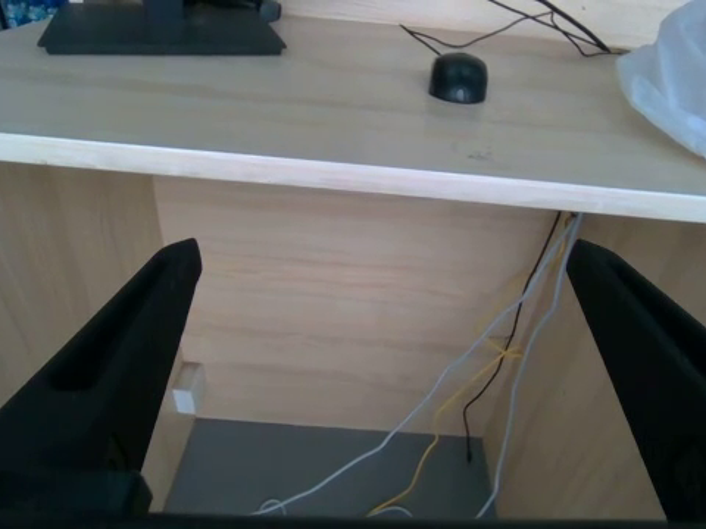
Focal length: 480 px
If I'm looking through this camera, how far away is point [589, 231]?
~74.0 centimeters
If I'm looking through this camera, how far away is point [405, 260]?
~85.5 centimeters
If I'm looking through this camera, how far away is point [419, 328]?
~95.3 centimeters
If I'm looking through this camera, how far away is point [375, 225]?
~81.1 centimeters
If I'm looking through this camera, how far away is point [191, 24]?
~47.9 centimeters
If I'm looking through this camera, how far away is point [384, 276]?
~87.9 centimeters
